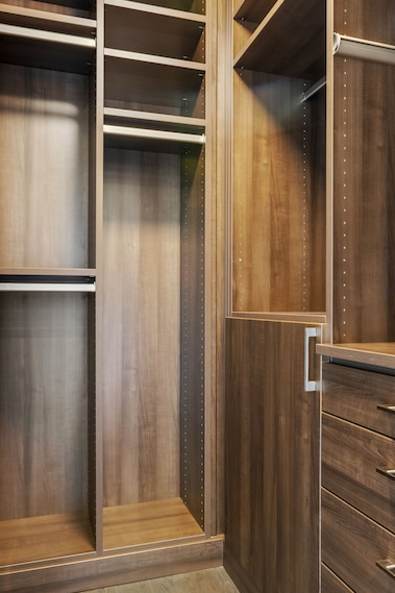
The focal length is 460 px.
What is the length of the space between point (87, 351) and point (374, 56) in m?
1.52

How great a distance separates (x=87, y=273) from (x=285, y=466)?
3.13 ft

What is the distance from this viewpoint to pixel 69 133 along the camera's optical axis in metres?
2.02

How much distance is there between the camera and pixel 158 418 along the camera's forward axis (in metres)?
2.16

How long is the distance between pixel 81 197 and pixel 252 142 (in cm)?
77

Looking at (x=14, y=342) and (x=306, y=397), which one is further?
(x=14, y=342)

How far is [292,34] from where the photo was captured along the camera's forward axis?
1.65 meters

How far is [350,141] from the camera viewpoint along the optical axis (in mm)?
1236

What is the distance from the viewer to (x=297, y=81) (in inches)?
77.2

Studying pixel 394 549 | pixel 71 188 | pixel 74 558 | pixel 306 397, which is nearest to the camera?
pixel 394 549

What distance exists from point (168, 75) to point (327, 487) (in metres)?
1.66

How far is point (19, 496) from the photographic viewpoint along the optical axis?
195 centimetres

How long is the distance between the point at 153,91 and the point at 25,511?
193 centimetres

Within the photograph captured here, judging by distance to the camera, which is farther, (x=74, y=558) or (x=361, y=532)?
(x=74, y=558)

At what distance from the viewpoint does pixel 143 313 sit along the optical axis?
84.0 inches

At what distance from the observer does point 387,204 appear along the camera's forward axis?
127cm

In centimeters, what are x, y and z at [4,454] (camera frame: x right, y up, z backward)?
(-83, -68, -194)

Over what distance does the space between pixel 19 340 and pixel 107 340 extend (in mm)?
381

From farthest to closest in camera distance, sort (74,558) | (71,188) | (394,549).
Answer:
1. (71,188)
2. (74,558)
3. (394,549)

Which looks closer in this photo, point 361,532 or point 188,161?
point 361,532

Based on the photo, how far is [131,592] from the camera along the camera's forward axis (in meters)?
1.69

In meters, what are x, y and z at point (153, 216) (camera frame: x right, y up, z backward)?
(-0.21, 0.37, -2.15)

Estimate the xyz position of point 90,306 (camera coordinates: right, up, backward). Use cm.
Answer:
(-46, -5, -196)
